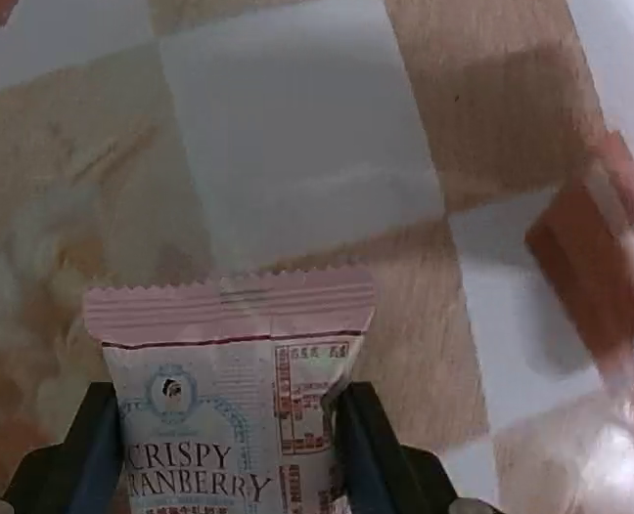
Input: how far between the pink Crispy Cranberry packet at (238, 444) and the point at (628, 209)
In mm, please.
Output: 126
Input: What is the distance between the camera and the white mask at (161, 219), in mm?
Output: White mask not visible
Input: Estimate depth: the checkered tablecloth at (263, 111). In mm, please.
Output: 141
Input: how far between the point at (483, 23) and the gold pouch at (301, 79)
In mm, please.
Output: Gold pouch not found
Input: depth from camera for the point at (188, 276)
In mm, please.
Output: 139
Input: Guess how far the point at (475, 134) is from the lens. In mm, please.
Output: 150
